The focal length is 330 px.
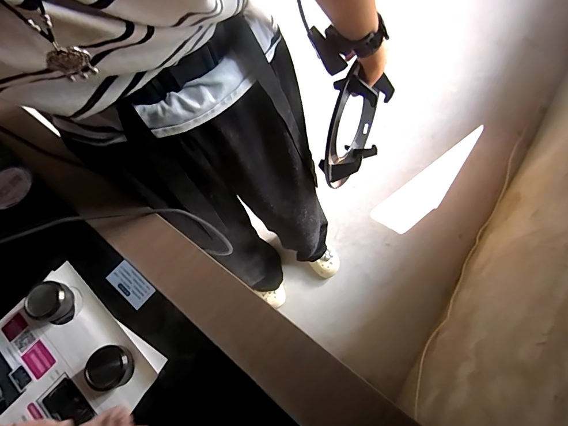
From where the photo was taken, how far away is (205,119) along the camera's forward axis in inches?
14.31

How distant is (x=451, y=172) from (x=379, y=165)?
0.901 feet

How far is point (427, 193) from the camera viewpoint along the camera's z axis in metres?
1.30

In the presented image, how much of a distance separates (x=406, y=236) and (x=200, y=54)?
109.5 cm

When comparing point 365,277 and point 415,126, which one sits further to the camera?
point 415,126

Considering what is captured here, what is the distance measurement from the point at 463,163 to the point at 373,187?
34.6cm

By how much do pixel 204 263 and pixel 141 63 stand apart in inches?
9.35

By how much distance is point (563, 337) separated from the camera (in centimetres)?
51.4

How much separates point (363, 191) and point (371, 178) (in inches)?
2.77

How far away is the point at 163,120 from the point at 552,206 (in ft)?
3.07

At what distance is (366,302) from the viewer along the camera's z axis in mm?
1158

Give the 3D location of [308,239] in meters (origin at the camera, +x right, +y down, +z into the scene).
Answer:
(0.060, 0.066, 0.805)

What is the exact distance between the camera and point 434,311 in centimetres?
107.7

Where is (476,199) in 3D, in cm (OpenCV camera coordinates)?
(71.6, -5.0, 121.6)

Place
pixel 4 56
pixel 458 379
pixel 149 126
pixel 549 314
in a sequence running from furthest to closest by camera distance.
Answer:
pixel 458 379, pixel 549 314, pixel 149 126, pixel 4 56

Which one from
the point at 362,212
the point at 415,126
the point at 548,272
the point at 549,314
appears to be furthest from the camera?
the point at 415,126

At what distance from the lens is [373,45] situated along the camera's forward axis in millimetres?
436

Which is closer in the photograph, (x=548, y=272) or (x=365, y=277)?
(x=548, y=272)

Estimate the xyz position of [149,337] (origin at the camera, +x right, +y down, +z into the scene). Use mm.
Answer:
(-152, 141, 371)

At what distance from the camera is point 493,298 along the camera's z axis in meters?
0.86

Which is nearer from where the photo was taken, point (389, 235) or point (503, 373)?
point (503, 373)

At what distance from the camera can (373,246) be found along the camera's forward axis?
1214 mm

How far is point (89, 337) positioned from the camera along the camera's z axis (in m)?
0.37
